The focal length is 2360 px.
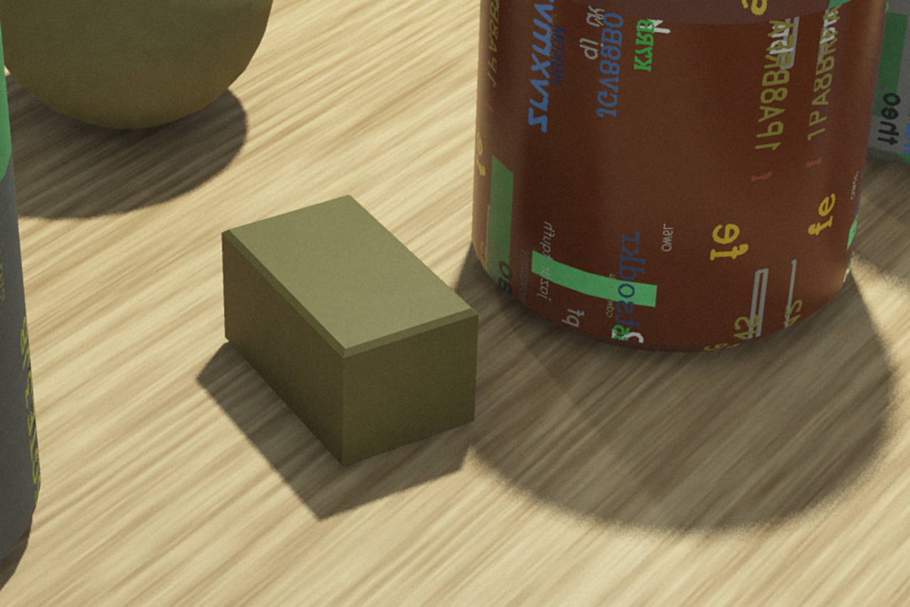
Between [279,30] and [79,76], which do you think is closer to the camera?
[79,76]

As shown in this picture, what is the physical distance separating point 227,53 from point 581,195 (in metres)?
0.104

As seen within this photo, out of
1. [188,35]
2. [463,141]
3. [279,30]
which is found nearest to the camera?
[188,35]

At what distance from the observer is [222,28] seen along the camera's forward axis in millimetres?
514

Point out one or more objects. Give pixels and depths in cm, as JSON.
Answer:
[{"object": "block", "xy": [349, 328], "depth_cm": 43.3}]

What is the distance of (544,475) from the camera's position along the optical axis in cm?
44.2

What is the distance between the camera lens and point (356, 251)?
1.491 ft

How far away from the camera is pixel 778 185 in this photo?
452 mm

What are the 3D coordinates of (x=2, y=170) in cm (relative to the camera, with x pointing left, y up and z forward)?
(7.3, 2.1, 38.0)

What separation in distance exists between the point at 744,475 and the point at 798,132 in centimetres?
6.6

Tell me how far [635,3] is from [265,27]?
130mm

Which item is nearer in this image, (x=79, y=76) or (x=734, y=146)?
(x=734, y=146)

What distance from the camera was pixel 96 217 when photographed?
0.513m

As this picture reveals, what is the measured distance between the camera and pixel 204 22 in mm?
510

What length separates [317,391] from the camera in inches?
17.39

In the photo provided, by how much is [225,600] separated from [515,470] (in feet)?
0.210

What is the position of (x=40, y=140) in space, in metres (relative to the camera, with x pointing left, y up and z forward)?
(0.094, 0.037, 0.539)

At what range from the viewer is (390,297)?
1.450 ft
